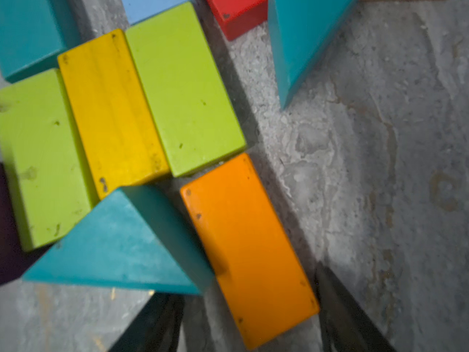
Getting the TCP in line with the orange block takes 0.3 centimeters left and 2.1 centimeters up.
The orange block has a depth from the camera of 8.5 centimeters.
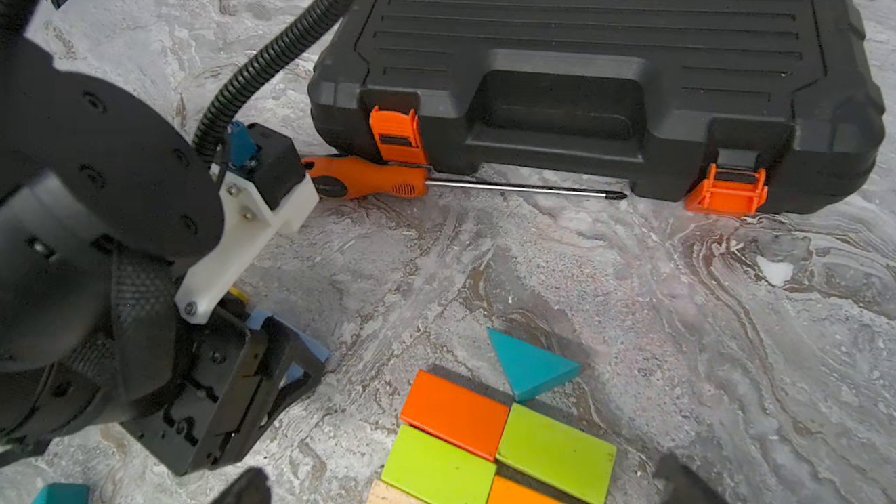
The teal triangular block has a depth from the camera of 26.1 centimeters.
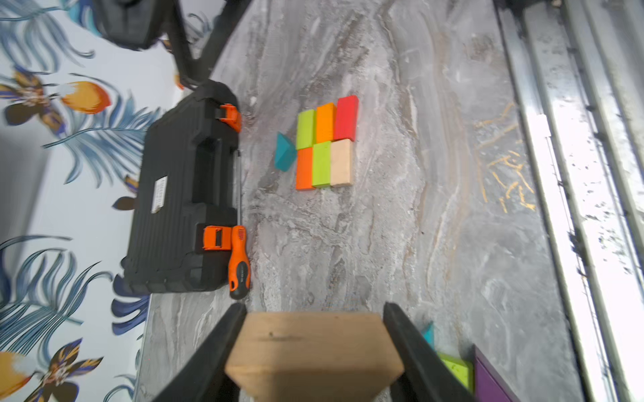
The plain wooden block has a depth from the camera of 6.7 centimeters.
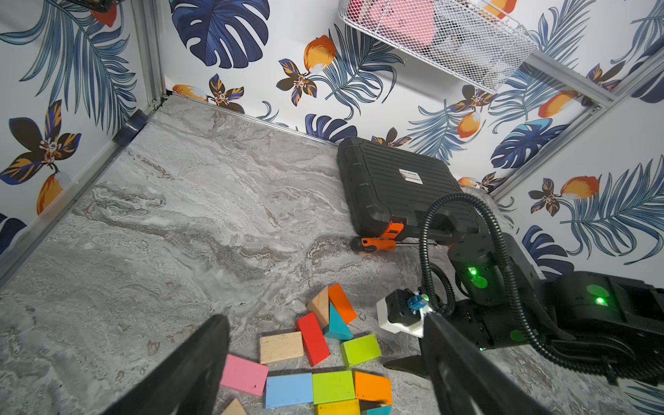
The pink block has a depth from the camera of 28.8 centimeters.
